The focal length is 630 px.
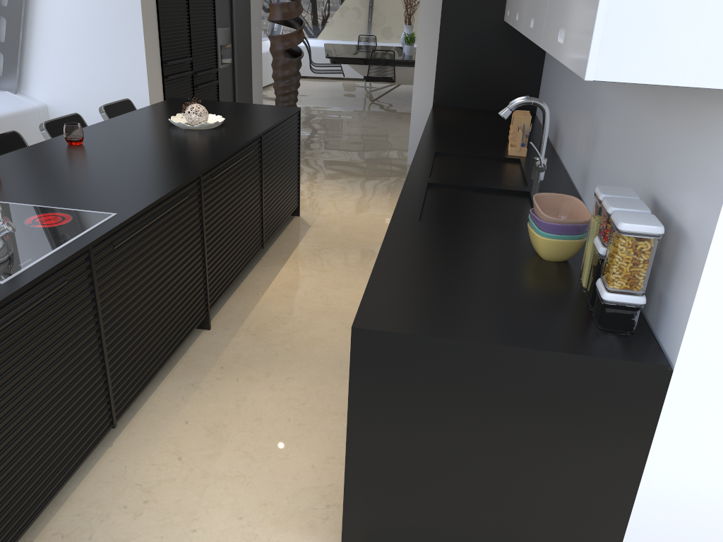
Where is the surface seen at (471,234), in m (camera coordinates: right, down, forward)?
(0.41, -0.14, 2.35)

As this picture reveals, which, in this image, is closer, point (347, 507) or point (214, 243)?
point (347, 507)

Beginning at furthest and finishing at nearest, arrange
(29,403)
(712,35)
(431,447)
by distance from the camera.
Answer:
(29,403) → (431,447) → (712,35)

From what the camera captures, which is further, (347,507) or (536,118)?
(536,118)

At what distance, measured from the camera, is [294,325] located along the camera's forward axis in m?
3.39

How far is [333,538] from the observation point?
2089mm

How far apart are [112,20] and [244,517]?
4.45 meters

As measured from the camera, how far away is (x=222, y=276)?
3418 mm

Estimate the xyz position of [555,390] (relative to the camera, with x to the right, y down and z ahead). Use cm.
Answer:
(51, 31, 164)

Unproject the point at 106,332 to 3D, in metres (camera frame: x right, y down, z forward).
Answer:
(-0.93, 0.23, 2.29)

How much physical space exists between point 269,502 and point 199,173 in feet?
5.03

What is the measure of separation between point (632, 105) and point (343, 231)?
278cm

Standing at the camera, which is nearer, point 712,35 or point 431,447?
point 712,35

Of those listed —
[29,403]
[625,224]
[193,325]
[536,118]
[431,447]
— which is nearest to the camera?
[625,224]

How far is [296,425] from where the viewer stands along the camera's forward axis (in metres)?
2.62

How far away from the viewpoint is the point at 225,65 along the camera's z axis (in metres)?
6.73

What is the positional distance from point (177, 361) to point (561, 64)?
2.89 metres

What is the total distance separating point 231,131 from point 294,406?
185cm

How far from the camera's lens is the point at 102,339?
2.25 meters

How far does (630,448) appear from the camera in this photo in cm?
167

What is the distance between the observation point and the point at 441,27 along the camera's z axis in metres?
4.80

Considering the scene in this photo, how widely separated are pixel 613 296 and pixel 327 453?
1318 mm

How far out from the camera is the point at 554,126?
3.92 metres
